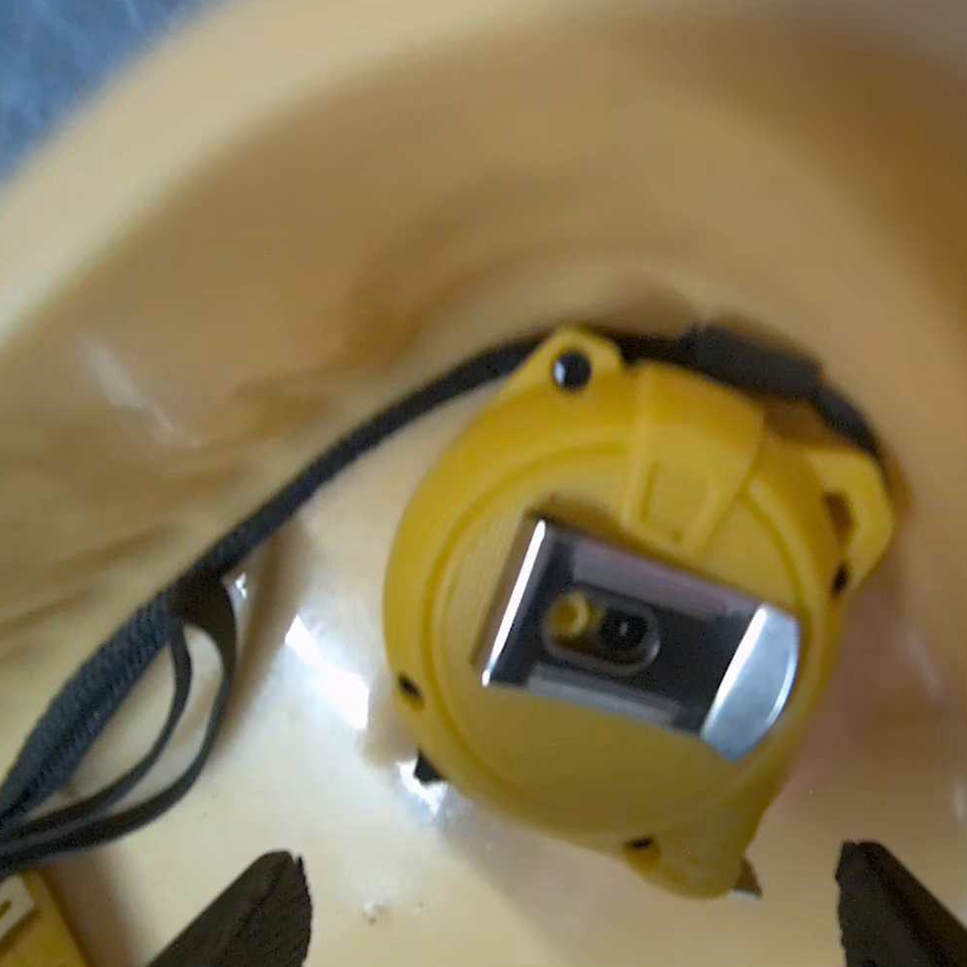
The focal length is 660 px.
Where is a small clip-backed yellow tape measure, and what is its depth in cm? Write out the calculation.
Position in the image: (649, 527)
Endpoints: (409, 505), (823, 685)
Apparent size = √((823 - 409)² + (685 - 505)²) = 451 px
Actual size ≈ 5.5 cm
Depth = focal length · actual size / apparent size = 660 · 5.5 / 451 = 8.0 cm
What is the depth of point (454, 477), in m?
0.08
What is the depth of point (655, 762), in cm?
8.4
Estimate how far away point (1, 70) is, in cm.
9.3
